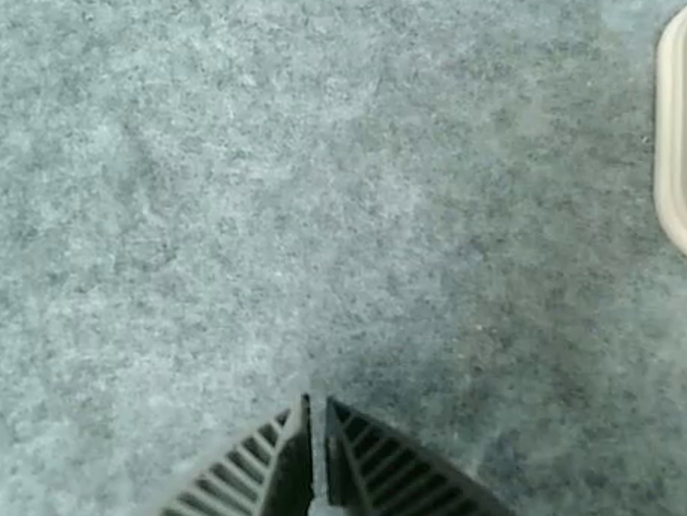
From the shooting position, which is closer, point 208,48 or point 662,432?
point 662,432

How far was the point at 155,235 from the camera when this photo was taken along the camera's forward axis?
15.1 centimetres

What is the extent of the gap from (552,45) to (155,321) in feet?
0.35

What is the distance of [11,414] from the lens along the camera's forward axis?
0.14m

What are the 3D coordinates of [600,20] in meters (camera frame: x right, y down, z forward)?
(0.060, -0.055, 0.158)

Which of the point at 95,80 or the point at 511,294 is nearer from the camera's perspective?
the point at 511,294

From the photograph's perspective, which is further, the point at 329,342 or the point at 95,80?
the point at 95,80

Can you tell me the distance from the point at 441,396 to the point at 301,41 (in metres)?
0.09

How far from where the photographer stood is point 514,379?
0.14 m

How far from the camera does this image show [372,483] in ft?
0.32

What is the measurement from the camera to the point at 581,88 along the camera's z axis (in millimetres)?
154

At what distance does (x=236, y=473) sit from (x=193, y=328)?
5.1 cm

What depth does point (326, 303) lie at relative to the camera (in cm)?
14.5

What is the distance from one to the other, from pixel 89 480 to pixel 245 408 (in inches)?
1.34

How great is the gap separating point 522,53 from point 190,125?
0.08 metres

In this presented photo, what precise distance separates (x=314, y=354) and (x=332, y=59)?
68mm

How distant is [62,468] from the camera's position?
0.14 metres

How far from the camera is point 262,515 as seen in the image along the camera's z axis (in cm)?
9.1

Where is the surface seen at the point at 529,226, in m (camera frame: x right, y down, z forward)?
(0.040, -0.007, 0.146)

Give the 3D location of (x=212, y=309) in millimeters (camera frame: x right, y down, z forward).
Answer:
(-28, 11, 146)

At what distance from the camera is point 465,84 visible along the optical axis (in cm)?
15.6
